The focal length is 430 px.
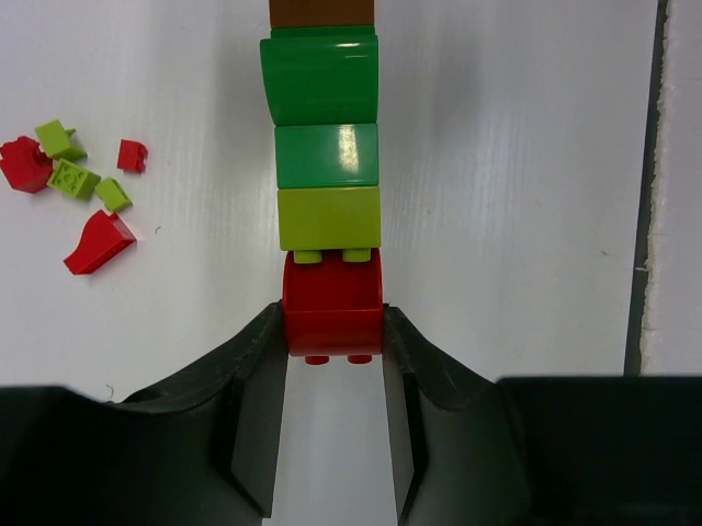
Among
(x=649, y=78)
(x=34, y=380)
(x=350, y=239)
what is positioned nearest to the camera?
(x=350, y=239)

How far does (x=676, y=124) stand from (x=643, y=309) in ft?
0.357

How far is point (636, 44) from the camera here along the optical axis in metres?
0.250

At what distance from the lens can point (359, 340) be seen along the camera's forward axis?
0.140 meters

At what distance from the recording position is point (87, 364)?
23.2cm

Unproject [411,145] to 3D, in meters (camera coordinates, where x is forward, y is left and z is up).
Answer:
(0.242, -0.032, 0.067)

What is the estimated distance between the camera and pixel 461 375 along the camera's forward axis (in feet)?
0.283

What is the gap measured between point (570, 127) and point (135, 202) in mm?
250

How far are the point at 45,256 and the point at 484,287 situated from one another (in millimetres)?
242

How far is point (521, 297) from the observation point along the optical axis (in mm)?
246

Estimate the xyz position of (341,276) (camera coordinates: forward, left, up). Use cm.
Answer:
(13.9, 0.4, -0.4)

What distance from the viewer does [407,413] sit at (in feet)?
0.272

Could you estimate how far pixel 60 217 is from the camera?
0.758 ft

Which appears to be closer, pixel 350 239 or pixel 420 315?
pixel 350 239

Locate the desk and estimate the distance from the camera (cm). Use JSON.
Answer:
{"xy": [527, 164], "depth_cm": 24.6}

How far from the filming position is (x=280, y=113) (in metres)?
0.125

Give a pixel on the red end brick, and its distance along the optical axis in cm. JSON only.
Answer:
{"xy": [332, 318], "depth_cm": 13.6}

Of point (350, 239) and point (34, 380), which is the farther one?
point (34, 380)
